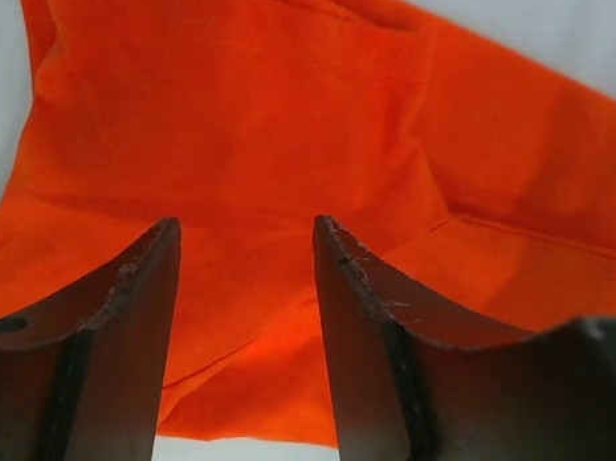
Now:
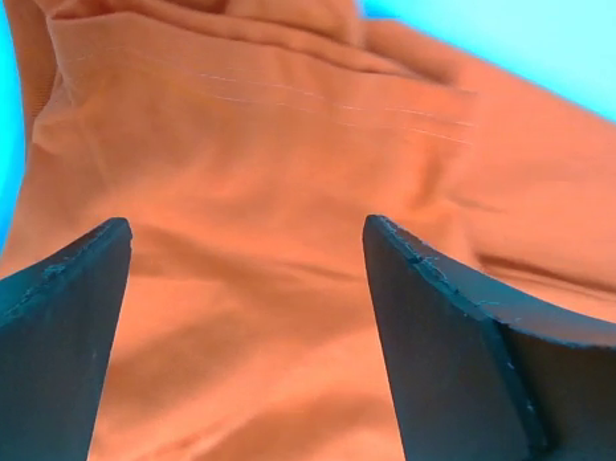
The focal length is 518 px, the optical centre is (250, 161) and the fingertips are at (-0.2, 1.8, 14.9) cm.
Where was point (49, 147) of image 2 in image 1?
[49, 96]
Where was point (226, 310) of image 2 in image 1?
[212, 258]
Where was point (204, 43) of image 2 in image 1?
out of view
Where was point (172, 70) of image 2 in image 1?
[153, 17]
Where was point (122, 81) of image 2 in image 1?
[109, 28]
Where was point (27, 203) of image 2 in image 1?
[28, 150]
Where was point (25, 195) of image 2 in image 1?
[26, 142]
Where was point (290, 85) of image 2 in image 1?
[259, 29]
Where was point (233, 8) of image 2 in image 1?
out of view
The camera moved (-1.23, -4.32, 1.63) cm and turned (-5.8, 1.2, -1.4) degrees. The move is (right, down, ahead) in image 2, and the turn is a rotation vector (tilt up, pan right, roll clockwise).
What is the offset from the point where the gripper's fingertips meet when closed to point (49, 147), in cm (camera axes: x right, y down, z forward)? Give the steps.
Match in image 1: (49, 96)
Lens distortion: small
With the camera's turn undone = (49, 96) rotated by (5.8, -1.2, 1.4) degrees = (35, 36)
Parallax in y = 36 - 147 = -111 px
Pixels from centre = 36 - 161 = -125 px
Depth = (focal length · move down - pixels from centre · move ahead) / parallax = (518 · (-4.32) - (-125) · 1.63) / (-111) = (-2237.76 - (-203.75)) / (-111) = -2034.01 / (-111) = 18.3 cm
Right of the camera = (x - centre x) · depth / focal length = (49 - 250) · 18.3 / 518 = -7.1 cm
Down from the camera = (y - centre y) · depth / focal length = (147 - 161) · 18.3 / 518 = -0.5 cm
Offset = (right, down, depth) - fingertips = (-7.1, -0.5, 18.3) - (-0.2, 1.8, 14.9) = (-6.9, -2.3, 3.4) cm
Would closing now pinch that exact spot? no
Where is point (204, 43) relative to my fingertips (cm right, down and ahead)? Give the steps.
Match in image 1: out of view, so can't triangulate
Depth by eye ≈ 16.1 cm
Right of the camera = (x - centre x) · depth / focal length = (204 - 250) · 16.1 / 518 = -1.4 cm
Down from the camera = (y - centre y) · depth / focal length = (43 - 161) · 16.1 / 518 = -3.7 cm
Offset = (right, down, depth) - fingertips = (-1.4, -3.7, 16.1) - (-0.2, 1.8, 14.9) = (-1.2, -5.5, 1.2) cm
Would closing now pinch that exact spot? no
